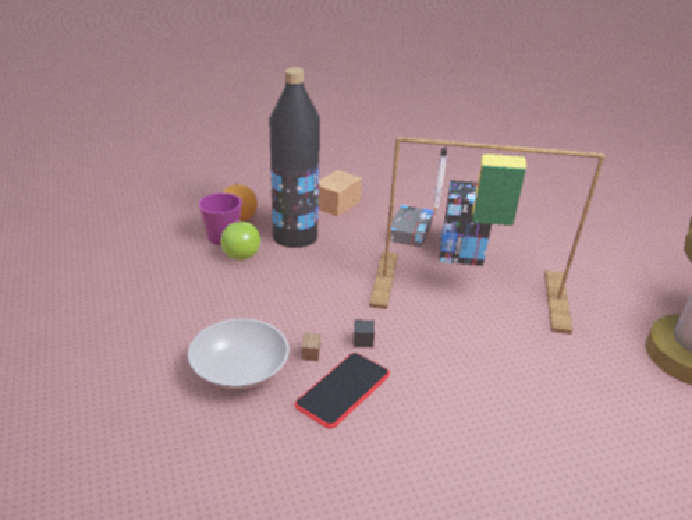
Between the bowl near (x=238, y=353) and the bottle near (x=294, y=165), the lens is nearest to the bowl.
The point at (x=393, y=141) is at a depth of 163.1 centimetres.
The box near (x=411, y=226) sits 123.4 centimetres from the camera.
